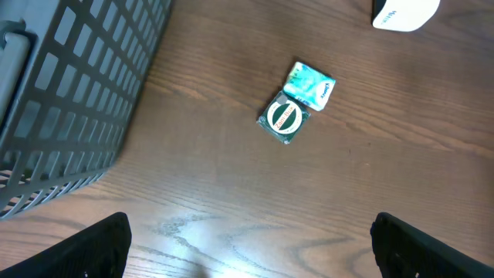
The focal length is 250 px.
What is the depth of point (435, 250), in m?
0.07
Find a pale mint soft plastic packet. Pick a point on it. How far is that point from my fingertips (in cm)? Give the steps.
Where the fingertips would meet: pixel (246, 228), depth ≈ 9.5 cm
Pale mint soft plastic packet: pixel (309, 86), depth ≈ 40.1 cm
Forward = object depth - fingertip depth = 40.1 - 9.5 = 30.6 cm
Right of the fingertips ≈ 9.9 cm
Down from the fingertips ≈ -11.9 cm
Straight-line distance = √(forward² + right² + down²) = √(30.6² + 9.9² + (-11.9)²) = 34.3 cm
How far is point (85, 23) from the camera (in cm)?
19.4
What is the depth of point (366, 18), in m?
0.46
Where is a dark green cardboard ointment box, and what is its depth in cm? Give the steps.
Pixel: (282, 120)
Opposite edges: (271, 134), (297, 101)
Size in pixels = √((297 - 271)² + (134 - 101)²) = 42 px
Physical size ≈ 6.7 cm
Depth = focal length × physical size / size in pixels = 250 × 6.7 / 42 = 39.9 cm
